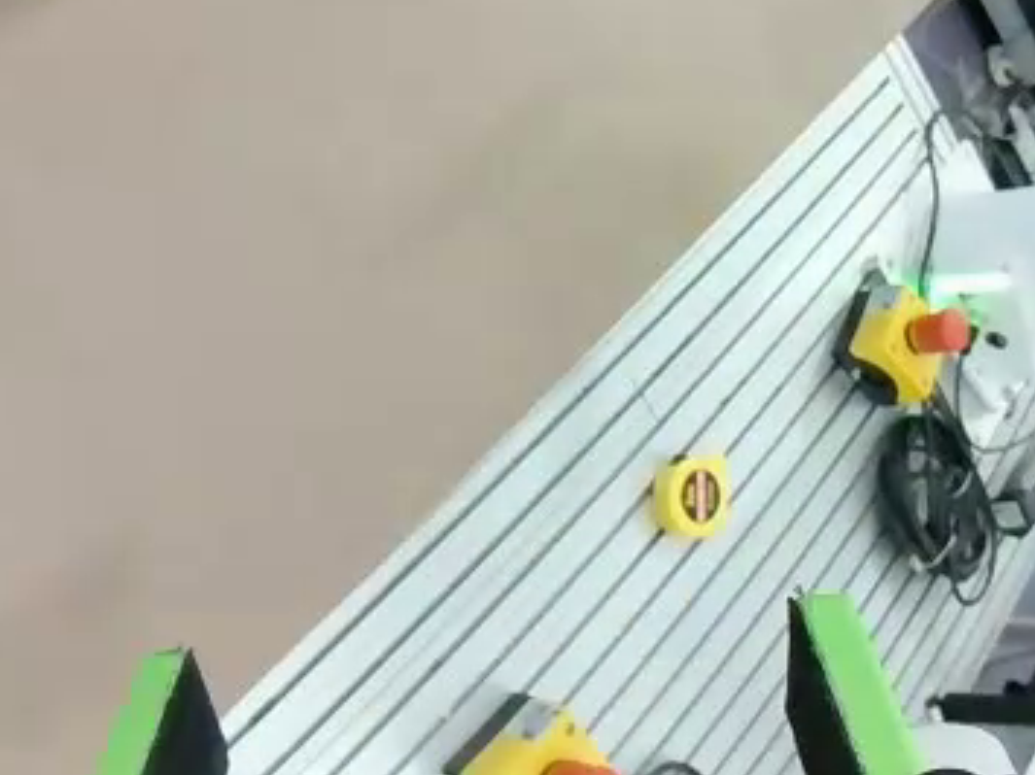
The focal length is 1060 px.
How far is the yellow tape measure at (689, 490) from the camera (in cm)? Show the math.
Actual size ≈ 5.8 cm
Endpoints: (689, 455), (689, 537)
Size in the image = 537 - 455 = 82 px
Distance = focal length · actual size / size in the image = 1060 · 5.8 / 82 = 75.0 cm
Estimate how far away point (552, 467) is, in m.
0.710
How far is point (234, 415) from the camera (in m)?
0.449
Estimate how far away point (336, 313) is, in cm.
48.1
